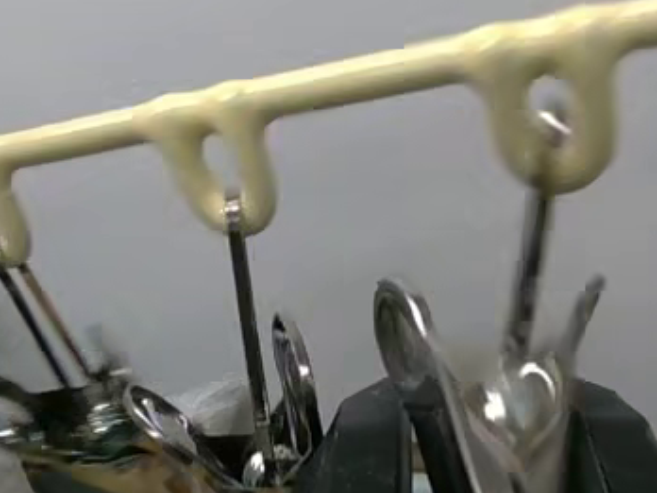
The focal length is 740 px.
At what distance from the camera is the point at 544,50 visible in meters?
0.100

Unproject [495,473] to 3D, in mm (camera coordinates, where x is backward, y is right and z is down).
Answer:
(-75, 18, 24)

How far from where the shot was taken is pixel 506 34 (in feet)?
0.336

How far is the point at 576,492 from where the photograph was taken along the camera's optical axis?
0.237 ft

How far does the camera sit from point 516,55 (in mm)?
102

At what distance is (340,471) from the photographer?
7.1cm

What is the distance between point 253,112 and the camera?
125mm

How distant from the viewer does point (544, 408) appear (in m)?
0.078

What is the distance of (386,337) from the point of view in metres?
0.103

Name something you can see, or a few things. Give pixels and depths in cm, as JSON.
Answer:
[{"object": "end clip", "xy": [505, 490], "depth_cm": 7.4}]
